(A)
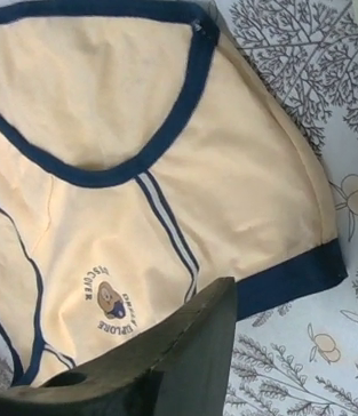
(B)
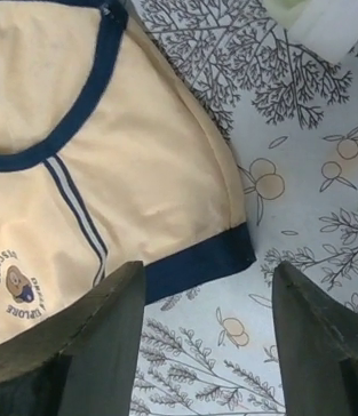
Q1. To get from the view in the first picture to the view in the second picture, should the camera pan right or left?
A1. right

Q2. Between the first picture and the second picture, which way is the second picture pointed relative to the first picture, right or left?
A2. right

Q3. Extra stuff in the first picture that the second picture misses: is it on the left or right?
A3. left

